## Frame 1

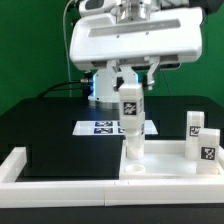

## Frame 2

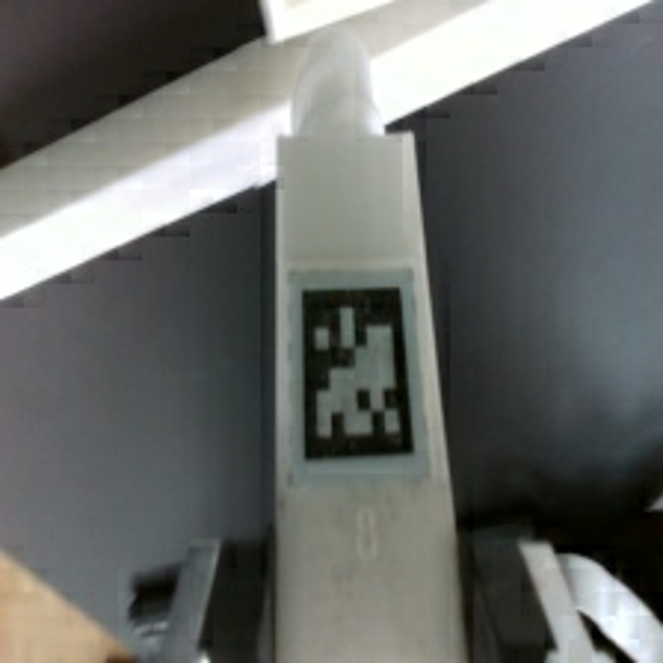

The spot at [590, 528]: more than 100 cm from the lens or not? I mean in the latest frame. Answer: Nope.
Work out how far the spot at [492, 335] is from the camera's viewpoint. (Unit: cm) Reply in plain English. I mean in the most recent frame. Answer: I'd say 33.8 cm.
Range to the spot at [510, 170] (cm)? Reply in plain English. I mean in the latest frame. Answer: Approximately 26.4 cm.
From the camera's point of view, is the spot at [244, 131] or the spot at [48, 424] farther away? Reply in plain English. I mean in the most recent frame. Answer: The spot at [48, 424] is further away.
